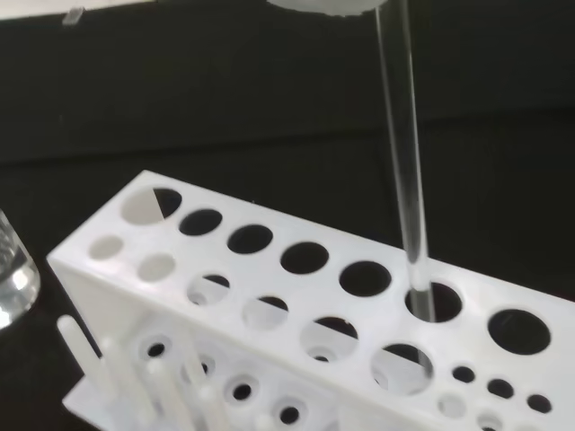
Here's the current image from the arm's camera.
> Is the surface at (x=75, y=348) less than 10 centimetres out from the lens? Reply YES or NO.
NO
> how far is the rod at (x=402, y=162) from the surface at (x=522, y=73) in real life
It's about 38.3 centimetres.
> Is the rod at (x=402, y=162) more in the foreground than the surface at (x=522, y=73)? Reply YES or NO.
YES
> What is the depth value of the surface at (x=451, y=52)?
It's about 53.6 centimetres away.
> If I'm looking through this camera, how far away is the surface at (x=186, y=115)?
The surface at (x=186, y=115) sits about 50.3 centimetres away.
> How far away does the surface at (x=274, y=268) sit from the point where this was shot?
It's 23.5 centimetres away.
